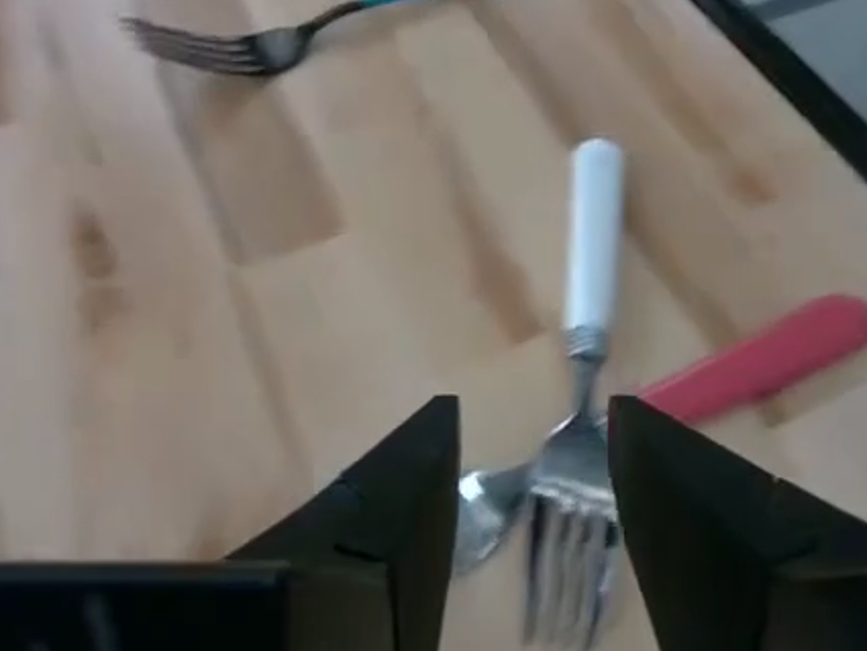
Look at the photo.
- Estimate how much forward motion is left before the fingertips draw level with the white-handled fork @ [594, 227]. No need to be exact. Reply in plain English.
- About 5 inches along the axis.
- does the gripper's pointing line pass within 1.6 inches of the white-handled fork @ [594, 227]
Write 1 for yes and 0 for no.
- 1
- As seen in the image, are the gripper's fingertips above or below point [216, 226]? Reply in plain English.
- In the image, the gripper's fingertips are below point [216, 226].
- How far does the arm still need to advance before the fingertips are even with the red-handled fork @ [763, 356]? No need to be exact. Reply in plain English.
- Approximately 3 inches.
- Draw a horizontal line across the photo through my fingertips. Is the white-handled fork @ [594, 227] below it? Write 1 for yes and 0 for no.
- 0.
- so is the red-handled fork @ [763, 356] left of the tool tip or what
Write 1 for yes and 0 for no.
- 0
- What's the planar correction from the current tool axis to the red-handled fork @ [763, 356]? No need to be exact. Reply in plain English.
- The gripper should go 3 inches right and 1 inch down.
